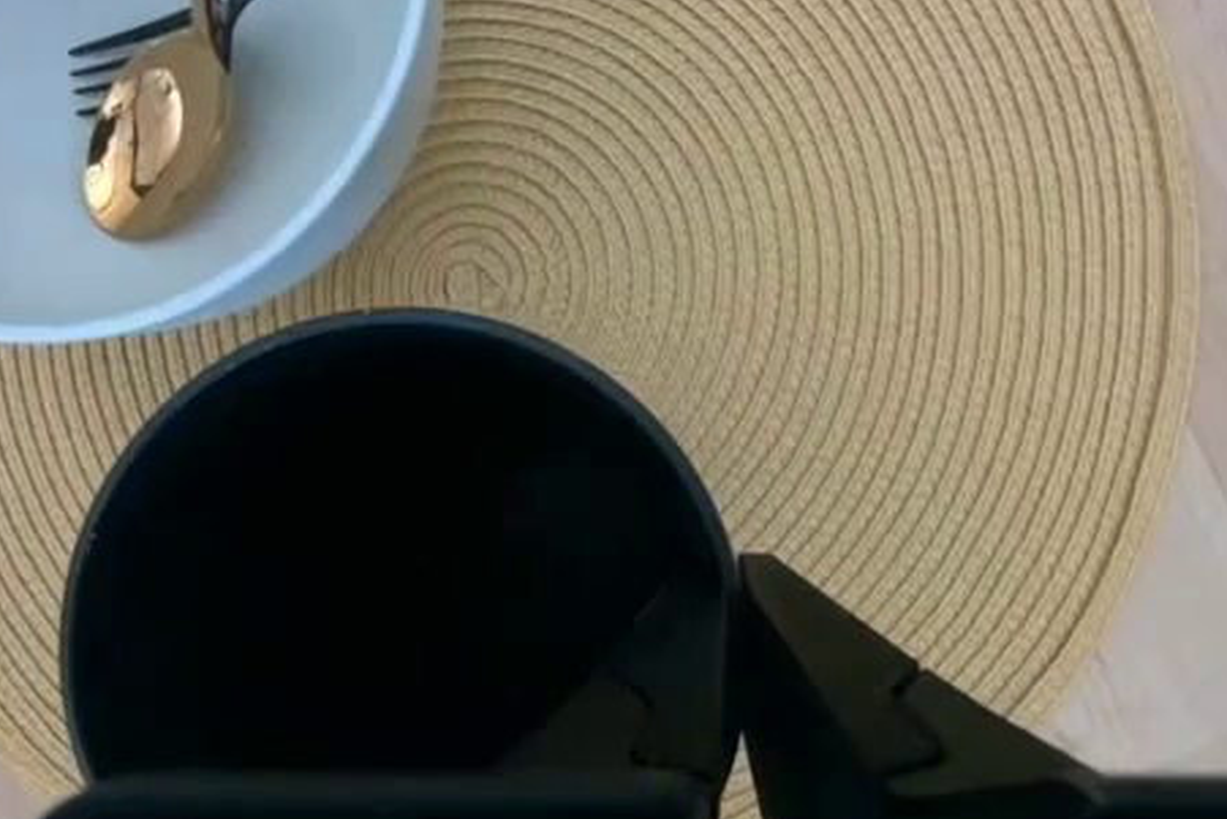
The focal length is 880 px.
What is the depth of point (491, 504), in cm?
16.1
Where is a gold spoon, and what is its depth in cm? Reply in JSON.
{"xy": [159, 134], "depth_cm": 20.6}
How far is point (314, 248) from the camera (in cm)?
17.2
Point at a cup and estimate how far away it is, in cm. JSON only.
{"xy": [401, 515], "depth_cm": 15.9}
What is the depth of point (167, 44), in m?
0.205
